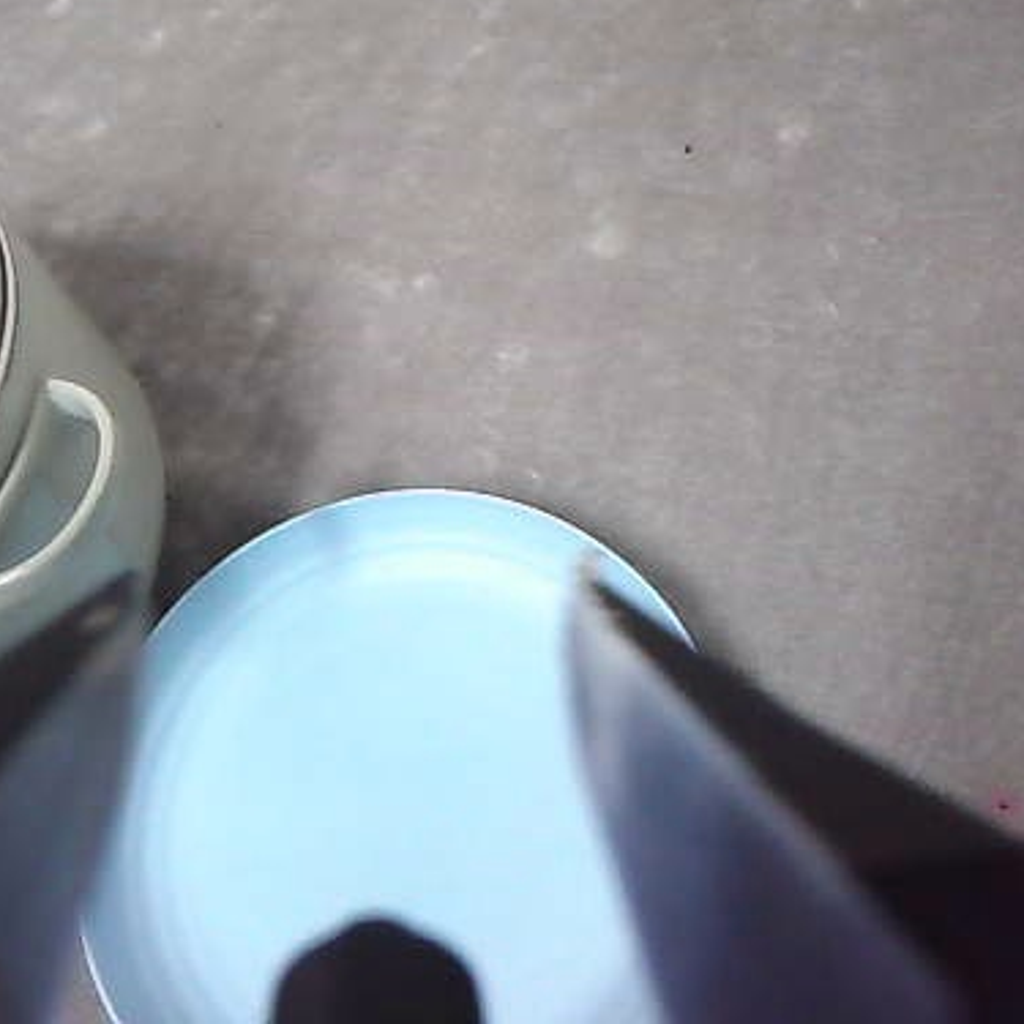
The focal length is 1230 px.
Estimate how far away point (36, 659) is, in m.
0.104
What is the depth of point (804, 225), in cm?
46.9
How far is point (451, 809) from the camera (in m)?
0.376
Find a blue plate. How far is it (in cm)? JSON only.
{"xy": [356, 752], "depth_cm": 39.5}
